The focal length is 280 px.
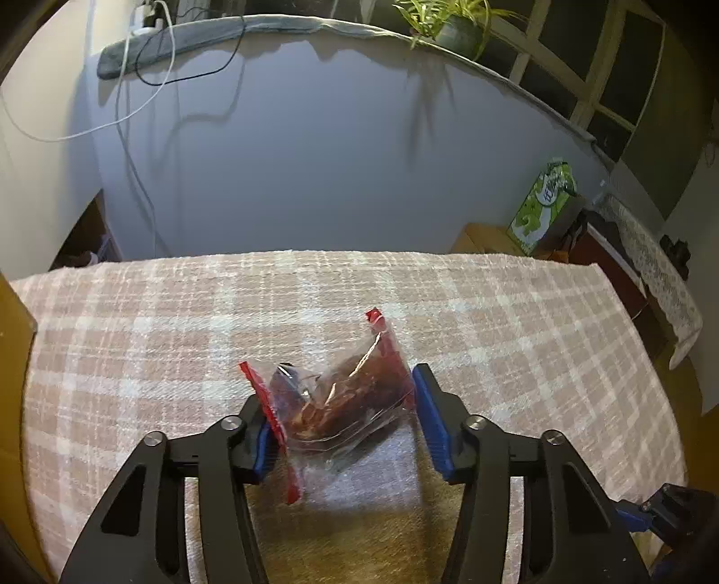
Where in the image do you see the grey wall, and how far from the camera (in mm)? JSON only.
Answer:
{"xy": [314, 148], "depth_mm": 495}

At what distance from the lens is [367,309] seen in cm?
16.0

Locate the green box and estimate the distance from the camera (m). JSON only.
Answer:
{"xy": [542, 207], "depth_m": 0.632}

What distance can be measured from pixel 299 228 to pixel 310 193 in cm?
10.1

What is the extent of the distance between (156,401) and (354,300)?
0.402 ft

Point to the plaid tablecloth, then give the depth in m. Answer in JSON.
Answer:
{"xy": [516, 324], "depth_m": 0.180}

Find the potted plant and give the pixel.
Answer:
(454, 27)

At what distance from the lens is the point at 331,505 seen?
0.301ft

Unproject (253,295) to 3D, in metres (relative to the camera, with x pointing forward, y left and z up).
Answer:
(0.150, 0.057, 0.002)

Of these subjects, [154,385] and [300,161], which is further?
[300,161]

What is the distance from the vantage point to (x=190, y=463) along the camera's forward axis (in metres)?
0.06

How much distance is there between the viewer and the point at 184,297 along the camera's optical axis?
0.453 ft

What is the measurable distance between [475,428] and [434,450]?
0.01m

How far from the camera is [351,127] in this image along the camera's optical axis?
475 mm

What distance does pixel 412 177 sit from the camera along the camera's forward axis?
599 mm

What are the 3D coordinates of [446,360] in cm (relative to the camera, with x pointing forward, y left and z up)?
(14.9, -5.2, -3.5)

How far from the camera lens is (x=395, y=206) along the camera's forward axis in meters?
0.66

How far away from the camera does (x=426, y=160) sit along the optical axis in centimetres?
56.6

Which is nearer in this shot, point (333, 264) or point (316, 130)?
point (333, 264)

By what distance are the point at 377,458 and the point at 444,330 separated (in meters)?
0.09

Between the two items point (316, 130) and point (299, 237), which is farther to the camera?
point (299, 237)
